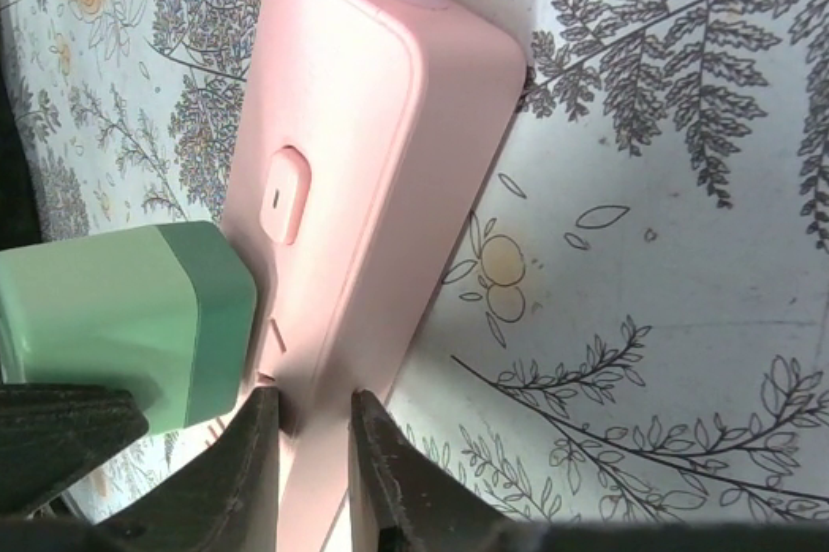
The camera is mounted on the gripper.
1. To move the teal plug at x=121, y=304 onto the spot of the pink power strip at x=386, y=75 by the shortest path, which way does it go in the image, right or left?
right
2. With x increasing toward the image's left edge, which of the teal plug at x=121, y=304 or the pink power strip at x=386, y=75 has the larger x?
the teal plug
